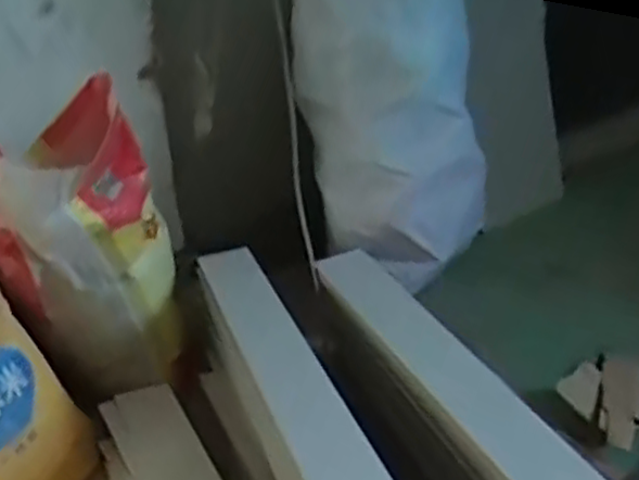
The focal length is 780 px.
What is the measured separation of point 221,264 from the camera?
140.2 cm

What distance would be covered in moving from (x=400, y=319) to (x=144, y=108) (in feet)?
1.999

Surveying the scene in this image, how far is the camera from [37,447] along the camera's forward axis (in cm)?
117.9

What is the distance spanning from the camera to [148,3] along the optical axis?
1.343 m

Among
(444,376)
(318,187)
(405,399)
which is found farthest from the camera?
(318,187)

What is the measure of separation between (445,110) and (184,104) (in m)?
0.473

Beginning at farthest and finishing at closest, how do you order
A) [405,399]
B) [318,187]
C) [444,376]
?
[318,187], [444,376], [405,399]

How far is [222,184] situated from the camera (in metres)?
1.451

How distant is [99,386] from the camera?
136.8 cm

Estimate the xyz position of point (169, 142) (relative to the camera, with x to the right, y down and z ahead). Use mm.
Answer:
(-286, -185, 1487)

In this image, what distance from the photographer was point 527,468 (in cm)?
140.4

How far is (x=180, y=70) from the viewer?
1.497 meters

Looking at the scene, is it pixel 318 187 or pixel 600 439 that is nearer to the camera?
pixel 600 439

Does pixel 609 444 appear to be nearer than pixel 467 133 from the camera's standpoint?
Yes

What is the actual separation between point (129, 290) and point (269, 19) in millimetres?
505

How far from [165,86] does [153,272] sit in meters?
0.344

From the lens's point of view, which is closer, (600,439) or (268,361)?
(600,439)

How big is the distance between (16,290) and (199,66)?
52.3cm

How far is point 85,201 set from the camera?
1.223 meters

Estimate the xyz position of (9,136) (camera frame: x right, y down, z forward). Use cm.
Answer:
(-55.0, -18.4, 137.4)

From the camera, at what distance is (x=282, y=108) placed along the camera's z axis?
1.252 metres

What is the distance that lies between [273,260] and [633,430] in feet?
2.191

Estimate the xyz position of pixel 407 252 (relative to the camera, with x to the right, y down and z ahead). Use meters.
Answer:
(0.172, 0.025, 1.538)
